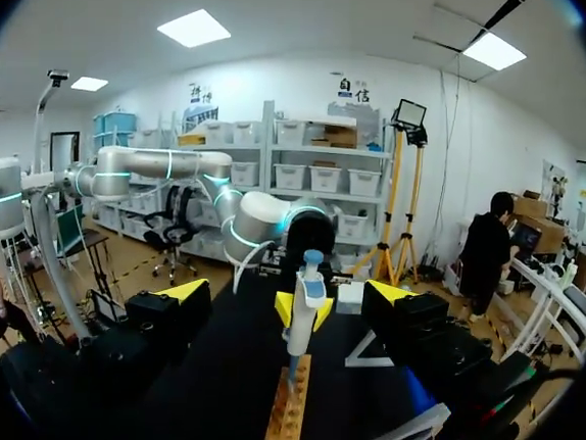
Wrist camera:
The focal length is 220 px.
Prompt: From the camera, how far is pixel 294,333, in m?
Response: It's roughly 0.220m from the lens.

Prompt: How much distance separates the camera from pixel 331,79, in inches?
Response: The depth is 81.3in.

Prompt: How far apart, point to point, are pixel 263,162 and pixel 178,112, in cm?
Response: I get 178.7cm.

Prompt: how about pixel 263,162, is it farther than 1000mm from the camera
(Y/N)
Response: Y

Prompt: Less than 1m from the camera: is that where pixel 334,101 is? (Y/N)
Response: N

